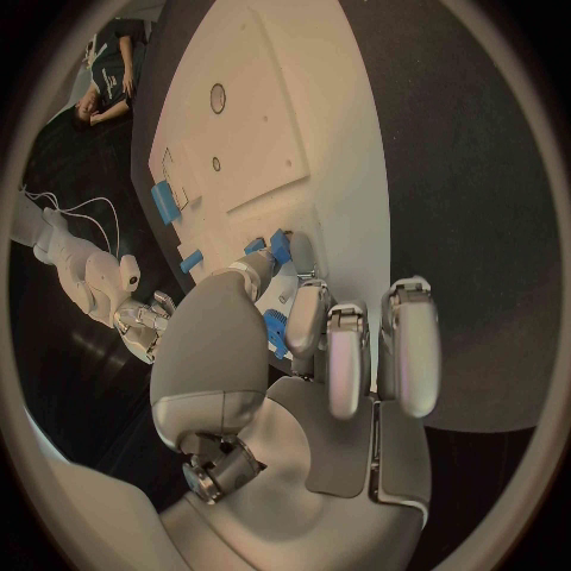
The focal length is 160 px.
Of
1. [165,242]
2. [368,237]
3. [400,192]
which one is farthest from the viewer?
[165,242]

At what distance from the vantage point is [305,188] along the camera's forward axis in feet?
0.384

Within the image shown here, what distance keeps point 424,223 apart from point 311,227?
8.5 cm

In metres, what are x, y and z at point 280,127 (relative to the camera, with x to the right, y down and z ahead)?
(-0.006, -0.091, 0.094)

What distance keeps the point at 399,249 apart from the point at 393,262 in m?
0.010

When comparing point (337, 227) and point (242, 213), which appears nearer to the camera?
point (337, 227)

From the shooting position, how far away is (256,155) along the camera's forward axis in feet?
0.374

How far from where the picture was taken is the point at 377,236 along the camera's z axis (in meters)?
0.106

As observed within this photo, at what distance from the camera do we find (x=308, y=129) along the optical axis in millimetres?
92

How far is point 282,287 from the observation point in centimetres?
19.3

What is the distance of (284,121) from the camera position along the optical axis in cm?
9.1

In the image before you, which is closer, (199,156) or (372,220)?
(372,220)

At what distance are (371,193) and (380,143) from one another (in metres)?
0.028

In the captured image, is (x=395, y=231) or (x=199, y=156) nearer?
(x=395, y=231)

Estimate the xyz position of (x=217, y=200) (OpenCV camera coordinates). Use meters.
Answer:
(-0.085, -0.082, 0.171)

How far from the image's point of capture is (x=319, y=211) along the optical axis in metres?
0.121

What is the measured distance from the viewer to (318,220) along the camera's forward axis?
0.124 metres

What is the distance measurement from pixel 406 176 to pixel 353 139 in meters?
0.038

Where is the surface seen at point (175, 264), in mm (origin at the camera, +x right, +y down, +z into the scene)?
(-349, -54, 427)

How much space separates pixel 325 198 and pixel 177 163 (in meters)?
0.188

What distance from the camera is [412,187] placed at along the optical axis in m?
0.077

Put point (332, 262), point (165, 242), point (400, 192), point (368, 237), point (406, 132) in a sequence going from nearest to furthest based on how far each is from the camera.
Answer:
point (406, 132) < point (400, 192) < point (368, 237) < point (332, 262) < point (165, 242)

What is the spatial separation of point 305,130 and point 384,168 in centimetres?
5.8
